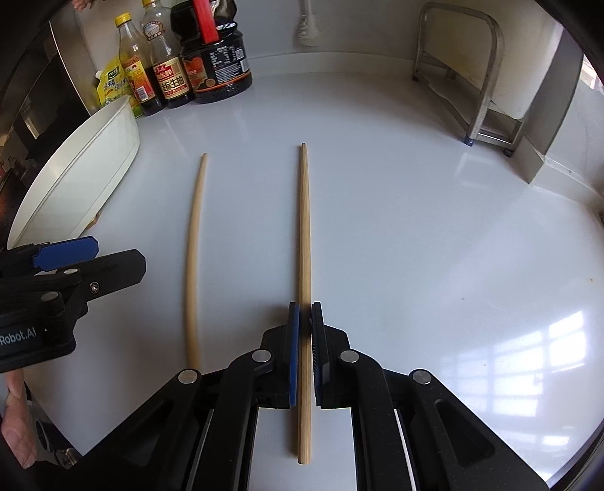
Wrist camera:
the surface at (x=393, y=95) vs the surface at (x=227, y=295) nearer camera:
The surface at (x=227, y=295).
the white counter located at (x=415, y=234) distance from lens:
147mm.
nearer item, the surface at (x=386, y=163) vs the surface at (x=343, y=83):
The surface at (x=386, y=163).
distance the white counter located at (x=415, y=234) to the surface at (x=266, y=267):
103mm.
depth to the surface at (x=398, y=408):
61mm.
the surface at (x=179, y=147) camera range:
229mm.
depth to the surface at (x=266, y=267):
145mm.
